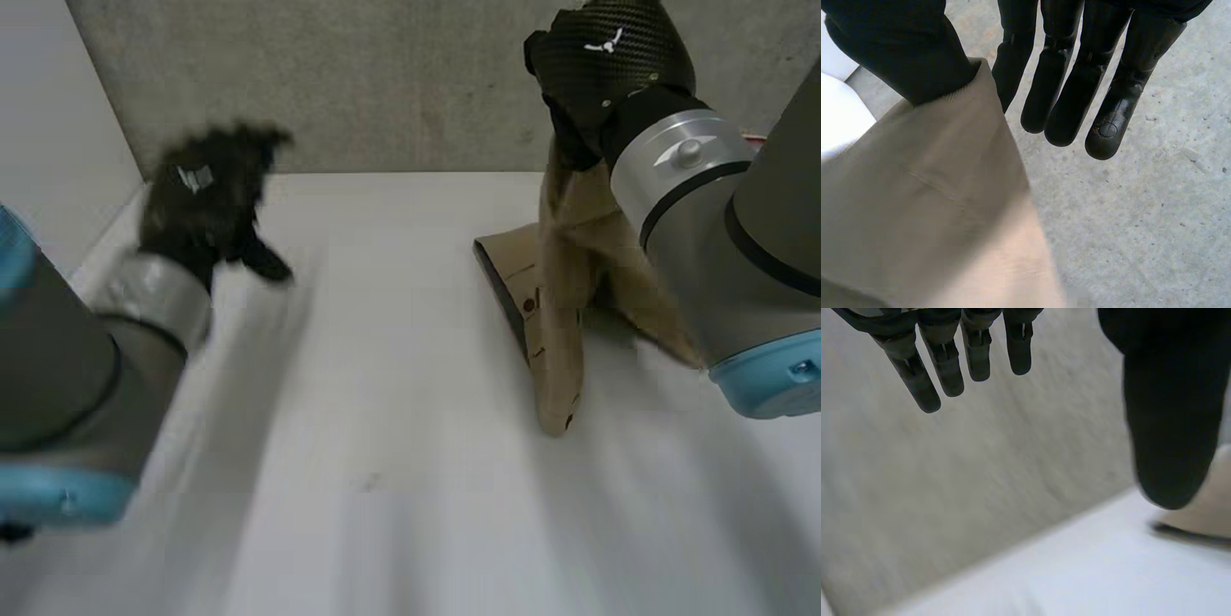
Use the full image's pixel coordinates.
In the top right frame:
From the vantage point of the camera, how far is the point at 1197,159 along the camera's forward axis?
1.879 feet

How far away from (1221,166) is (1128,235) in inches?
10.12

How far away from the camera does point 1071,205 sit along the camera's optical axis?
628 mm

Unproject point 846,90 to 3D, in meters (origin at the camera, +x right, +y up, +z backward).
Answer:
(-0.560, 0.195, -0.788)

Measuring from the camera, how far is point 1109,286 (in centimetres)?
58.6

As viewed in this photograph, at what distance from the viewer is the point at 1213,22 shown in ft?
1.955

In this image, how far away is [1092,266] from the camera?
60.0cm

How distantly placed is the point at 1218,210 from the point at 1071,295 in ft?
1.262

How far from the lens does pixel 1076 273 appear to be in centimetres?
60.7

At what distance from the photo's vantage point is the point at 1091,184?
24.52 inches

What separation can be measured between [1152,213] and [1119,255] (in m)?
0.125

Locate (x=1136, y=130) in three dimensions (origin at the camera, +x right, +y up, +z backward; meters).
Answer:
(0.273, 0.053, -0.613)

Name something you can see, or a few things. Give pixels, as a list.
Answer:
- tan cloth (943, 212)

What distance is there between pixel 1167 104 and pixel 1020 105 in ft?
1.196

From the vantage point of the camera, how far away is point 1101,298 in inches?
23.12
